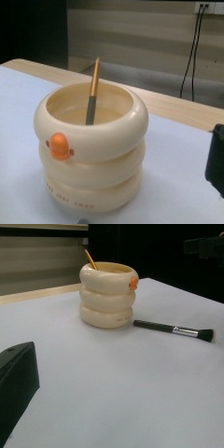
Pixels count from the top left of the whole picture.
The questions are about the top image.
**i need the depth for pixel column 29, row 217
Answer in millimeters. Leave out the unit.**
229

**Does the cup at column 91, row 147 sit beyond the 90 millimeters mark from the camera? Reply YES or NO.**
YES

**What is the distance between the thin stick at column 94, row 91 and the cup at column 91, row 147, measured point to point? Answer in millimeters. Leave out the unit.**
69

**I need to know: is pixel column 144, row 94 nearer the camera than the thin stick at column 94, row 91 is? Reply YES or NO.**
NO

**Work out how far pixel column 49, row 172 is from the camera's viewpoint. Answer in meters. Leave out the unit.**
0.229

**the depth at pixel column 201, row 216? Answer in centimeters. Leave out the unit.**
24.2

